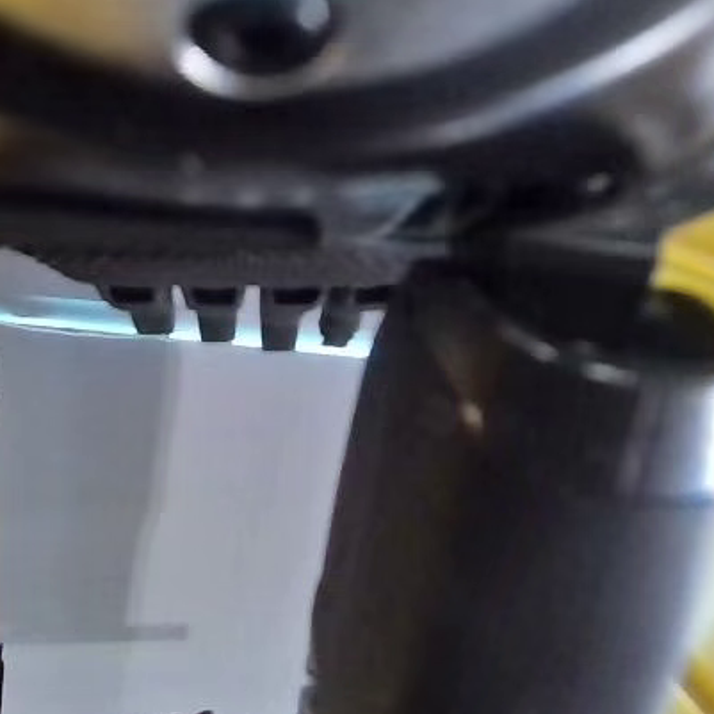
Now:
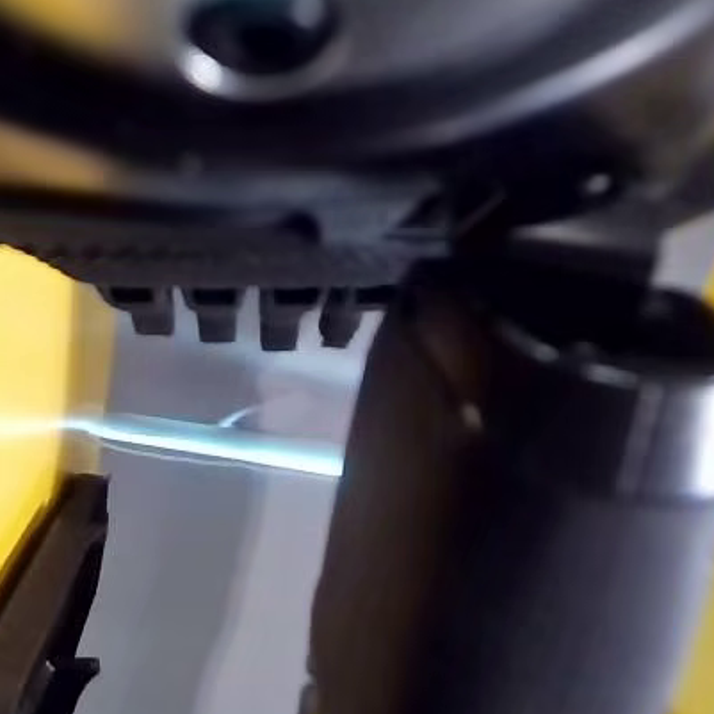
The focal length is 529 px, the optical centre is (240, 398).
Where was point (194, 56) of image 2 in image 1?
moved
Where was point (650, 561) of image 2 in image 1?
on the gripper
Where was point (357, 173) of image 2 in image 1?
on the gripper
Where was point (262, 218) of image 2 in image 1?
on the gripper
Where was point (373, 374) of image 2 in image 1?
on the gripper
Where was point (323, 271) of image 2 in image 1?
on the gripper
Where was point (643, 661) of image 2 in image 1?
on the gripper
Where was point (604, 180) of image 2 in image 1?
on the gripper
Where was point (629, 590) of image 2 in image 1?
on the gripper
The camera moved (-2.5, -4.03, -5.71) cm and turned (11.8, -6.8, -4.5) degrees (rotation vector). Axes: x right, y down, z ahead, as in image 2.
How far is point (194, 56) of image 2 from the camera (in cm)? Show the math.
In image 1: it moved, so can't triangulate
Depth ≈ 4.2 cm
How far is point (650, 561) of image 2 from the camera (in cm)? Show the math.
In image 1: it moves with the camera, so can't triangulate
Depth ≈ 4.1 cm
